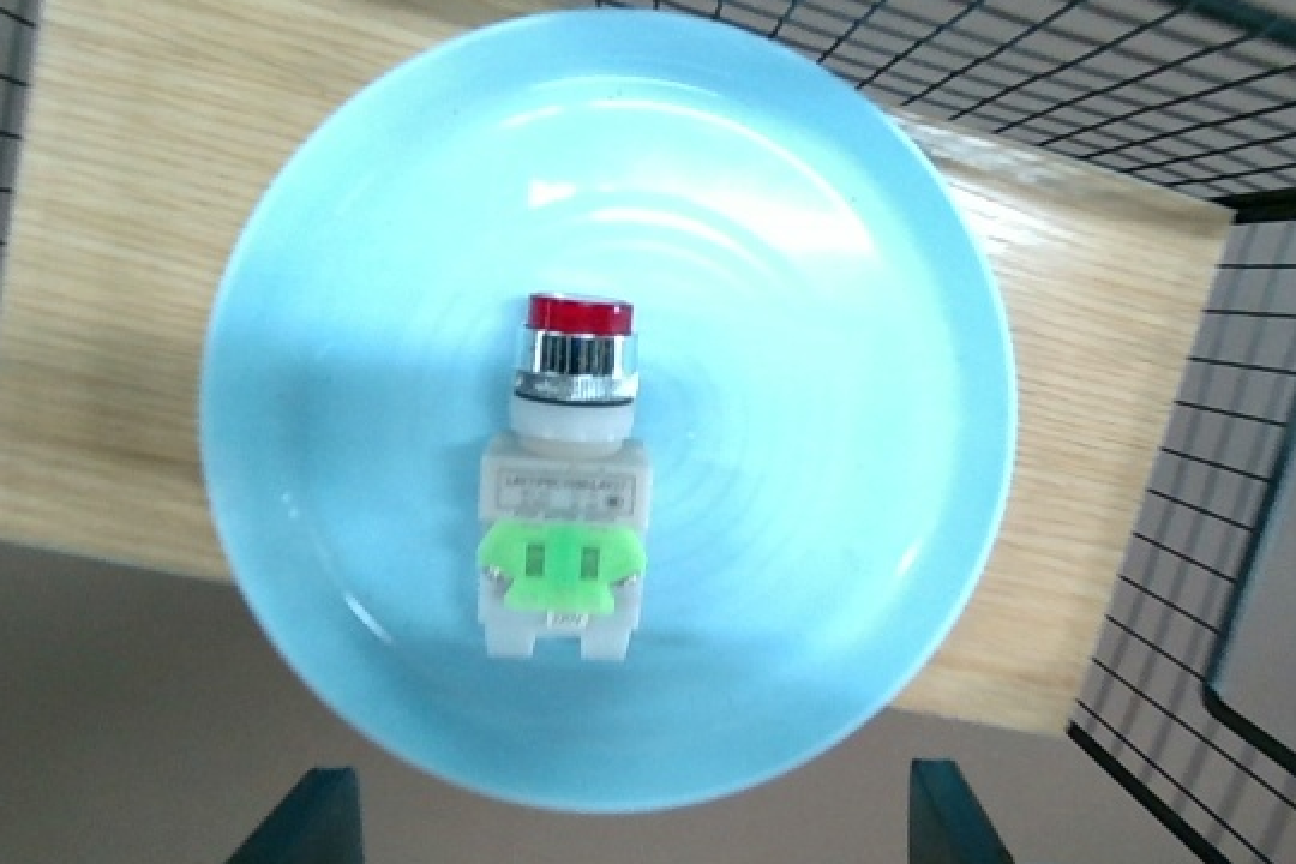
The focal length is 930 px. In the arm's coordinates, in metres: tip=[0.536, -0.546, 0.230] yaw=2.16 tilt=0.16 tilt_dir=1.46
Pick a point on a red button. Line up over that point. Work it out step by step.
Red button: at (555, 313)
Where the gripper would land: (623, 641)
Gap right in the image ≈ -0.012 m
Gap up in the image ≈ 0.079 m
Image right, in the arm's axes = (cos(yaw), sin(yaw)) = (cos(2.16), sin(2.16)) = (-0.556, 0.831)
Image up, in the arm's axes = (-sin(yaw), cos(yaw)) = (-0.831, -0.556)
Move = gap right · image right + gap up · image up = -0.012 · (-0.556, 0.831) + 0.079 · (-0.831, -0.556) = (-0.059, -0.054) m
New position = tip + move = (0.536, -0.546) + (-0.059, -0.054) = (0.477, -0.600) m
Length of the move = √((-0.059)² + (-0.054)²) = 0.080 m
Already lined up (within 0.02 m)? 0.080 ≥ 0.02, so no
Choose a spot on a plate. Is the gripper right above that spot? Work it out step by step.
Plate: at (668, 164)
Where the gripper would land: (623, 641)
Gap right in the image ≈ 0.016 m
Gap up in the image ≈ 0.112 m
Image right, in the arm's axes = (cos(yaw), sin(yaw)) = (cos(2.16), sin(2.16)) = (-0.556, 0.831)
Image up, in the arm's axes = (-sin(yaw), cos(yaw)) = (-0.831, -0.556)
Move = gap right · image right + gap up · image up = 0.016 · (-0.556, 0.831) + 0.112 · (-0.831, -0.556) = (-0.102, -0.049) m
New position = tip + move = (0.536, -0.546) + (-0.102, -0.049) = (0.434, -0.595) m
Length of the move = √((-0.102)² + (-0.049)²) = 0.113 m
Lined up (within 0.02 m)? 0.113 ≥ 0.02, so no
